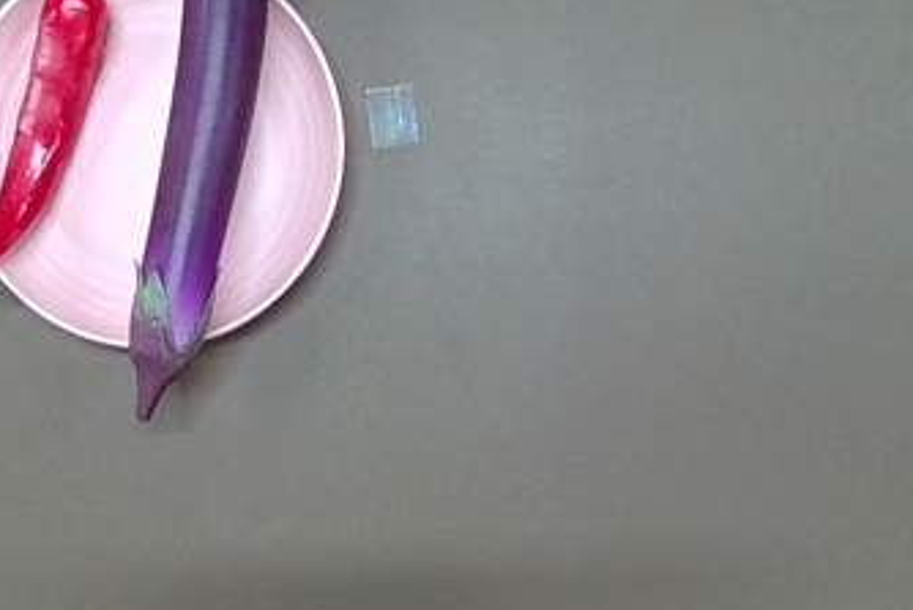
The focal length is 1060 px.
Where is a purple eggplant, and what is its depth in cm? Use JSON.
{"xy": [222, 31], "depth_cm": 48.3}
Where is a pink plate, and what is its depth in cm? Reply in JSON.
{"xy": [69, 266], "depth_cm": 55.1}
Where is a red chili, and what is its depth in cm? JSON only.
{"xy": [69, 20], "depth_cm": 51.4}
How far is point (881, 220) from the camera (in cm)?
52.8
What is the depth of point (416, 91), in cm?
53.7
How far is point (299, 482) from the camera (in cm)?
56.1
